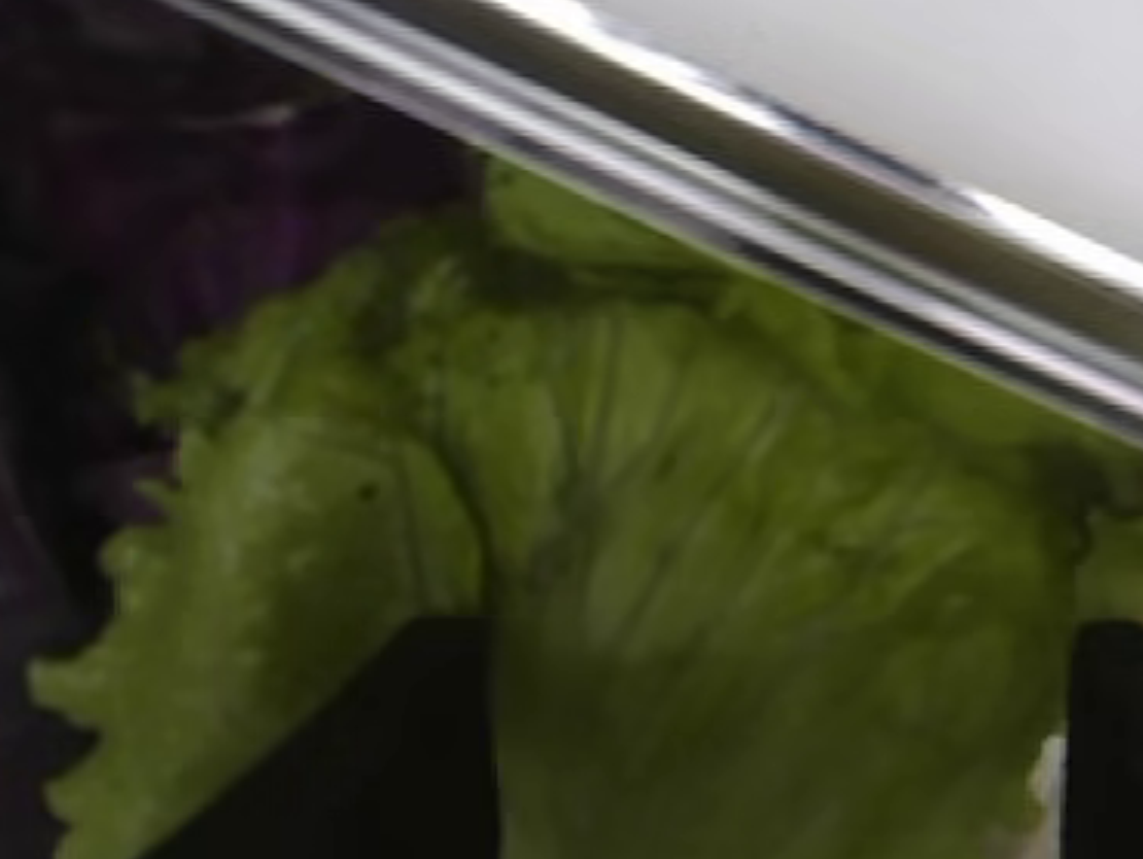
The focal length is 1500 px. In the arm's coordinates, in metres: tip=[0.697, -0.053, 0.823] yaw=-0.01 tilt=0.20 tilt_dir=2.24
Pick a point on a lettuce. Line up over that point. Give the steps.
Lettuce: pixel (712, 647)
Where the gripper would land: (796, 678)
Gap right in the image ≈ -0.008 m
Gap up in the image ≈ 0.002 m
Image right, in the arm's axes = (cos(yaw), sin(yaw)) = (cos(-0.01), sin(-0.01)) = (1.000, -0.010)
Image up, in the arm's axes = (-sin(yaw), cos(yaw)) = (0.010, 1.000)
Move = gap right × image right + gap up × image up = -0.008 × (1.000, -0.010) + 0.002 × (0.010, 1.000) = (-0.008, 0.002) m
Goal = tip + move = (0.697, -0.053) + (-0.008, 0.002) = (0.689, -0.051) m
Distance to move = √((-0.008)² + 0.002²) = 0.008 m
Lined up before the move (within 0.02 m)? 0.008 < 0.02, so yes
